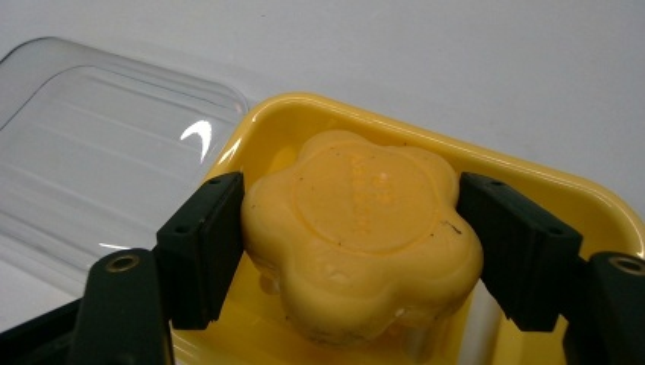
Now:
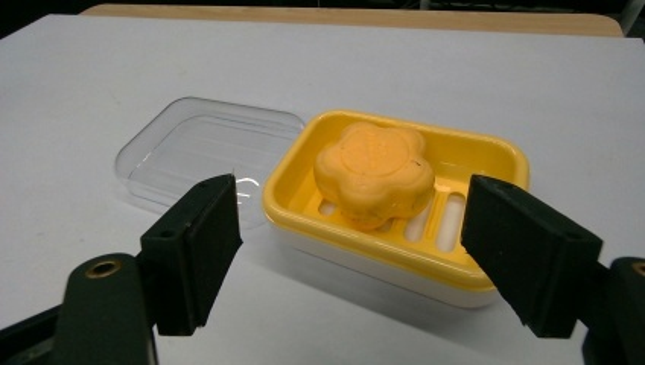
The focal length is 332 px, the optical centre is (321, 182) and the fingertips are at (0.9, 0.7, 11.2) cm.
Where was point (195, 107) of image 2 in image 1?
[71, 51]
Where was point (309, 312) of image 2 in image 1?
out of view
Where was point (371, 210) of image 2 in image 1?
[353, 331]
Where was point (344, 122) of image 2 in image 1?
[312, 119]
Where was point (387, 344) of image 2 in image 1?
out of view
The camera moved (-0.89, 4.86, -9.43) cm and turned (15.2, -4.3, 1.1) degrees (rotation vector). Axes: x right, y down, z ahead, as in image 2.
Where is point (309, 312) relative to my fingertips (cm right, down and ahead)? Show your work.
Same point in image 1: out of view, so can't triangulate
Depth by eye ≈ 17.2 cm
Right of the camera = (x - centre x) * depth / focal length = (309 - 321) * 17.2 / 332 = -0.6 cm
Down from the camera = (y - centre y) * depth / focal length = (312 - 182) * 17.2 / 332 = 6.7 cm
Offset = (right, down, depth) - fingertips = (-0.6, 6.7, 17.2) - (0.9, 0.7, 11.2) = (-1.5, 6.0, 6.0) cm
Is that point where the fingertips would close? no
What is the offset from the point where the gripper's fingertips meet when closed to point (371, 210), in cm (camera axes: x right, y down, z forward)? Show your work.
Same point in image 1: (353, 331)
Lens distortion: small
With the camera's turn undone = (353, 331) rotated by (-15.2, 4.3, -1.1) degrees = (391, 456)
Disparity in y = 456 - 210 = 246 px
Pixels from centre = 456 - 182 = 274 px
Depth = (focal length * move down - pixels from centre * move ahead) / disparity = (332 * 4.86 - 274 * (-9.43)) / 246 = (1613.52 - (-2583.82)) / 246 = 4197.34 / 246 = 17.1 cm
Right of the camera = (x - centre x) * depth / focal length = (371 - 321) * 17.1 / 332 = 2.6 cm
Down from the camera = (y - centre y) * depth / focal length = (210 - 182) * 17.1 / 332 = 1.4 cm
Offset = (right, down, depth) - fingertips = (2.6, 1.4, 17.1) - (0.9, 0.7, 11.2) = (1.7, 0.7, 5.9) cm
Is that point where the fingertips would close? no
